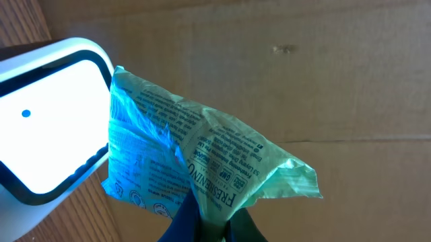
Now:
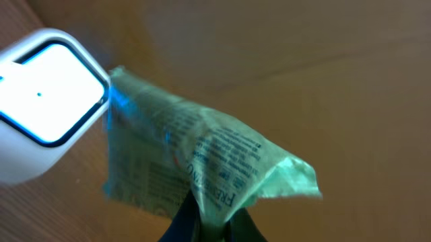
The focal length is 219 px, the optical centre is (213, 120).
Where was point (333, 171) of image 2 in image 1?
out of view
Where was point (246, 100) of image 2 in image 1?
hidden
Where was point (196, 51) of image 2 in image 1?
[231, 101]
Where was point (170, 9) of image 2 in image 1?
[217, 51]
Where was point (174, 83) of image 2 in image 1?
hidden
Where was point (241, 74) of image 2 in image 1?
[271, 136]
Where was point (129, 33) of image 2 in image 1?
[157, 61]
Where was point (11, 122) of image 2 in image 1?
out of view
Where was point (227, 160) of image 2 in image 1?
moved
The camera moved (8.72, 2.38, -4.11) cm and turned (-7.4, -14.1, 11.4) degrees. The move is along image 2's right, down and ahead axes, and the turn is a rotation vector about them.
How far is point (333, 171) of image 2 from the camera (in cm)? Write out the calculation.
In image 1: out of view, so can't triangulate
Depth by eye ≈ 29.6 cm
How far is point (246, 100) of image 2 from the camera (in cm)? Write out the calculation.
In image 1: hidden, so can't triangulate
Depth by eye ≈ 27.4 cm
